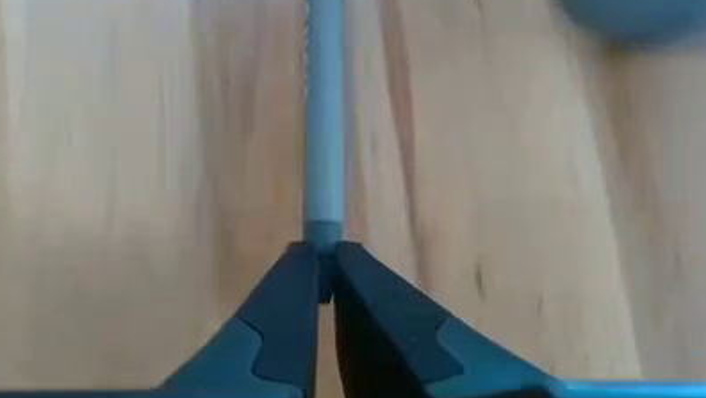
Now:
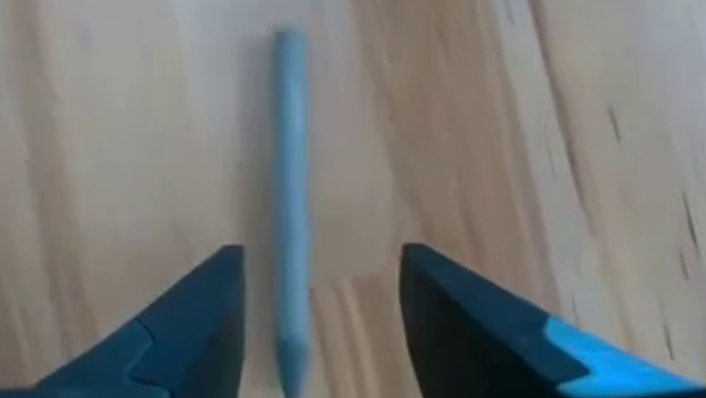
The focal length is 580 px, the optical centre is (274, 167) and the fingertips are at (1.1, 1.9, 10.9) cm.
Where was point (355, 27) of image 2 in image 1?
[200, 139]
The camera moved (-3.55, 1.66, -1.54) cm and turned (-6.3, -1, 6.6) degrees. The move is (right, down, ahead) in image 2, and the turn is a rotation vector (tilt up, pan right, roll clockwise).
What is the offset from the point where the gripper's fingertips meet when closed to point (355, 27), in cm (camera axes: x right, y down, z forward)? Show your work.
In image 1: (200, 139)
Lens distortion: small
Corrected for the turn = (200, 139) rotated by (6.3, 1, -6.6) degrees = (203, 83)
Parallax in x = 203 − 355 = -152 px
Pixels from centre = 203 − 274 = -71 px
Depth = (focal length × move right − pixels from centre × move ahead) ÷ parallax = (580 × (-3.55) − (-71) × (-1.54)) ÷ (-152) = (-2059 − 109.34) ÷ (-152) = -2168.34 ÷ (-152) = 14.3 cm
Right of the camera = (x − centre x) × depth ÷ focal length = (355 − 274) × 14.3 ÷ 580 = 2.0 cm
Down from the camera = (y − centre y) × depth ÷ focal length = (27 − 167) × 14.3 ÷ 580 = -3.5 cm
Offset = (right, down, depth) − fingertips = (2.0, -3.5, 14.3) − (1.1, 1.9, 10.9) = (0.9, -5.4, 3.4) cm
Between the fingers? no
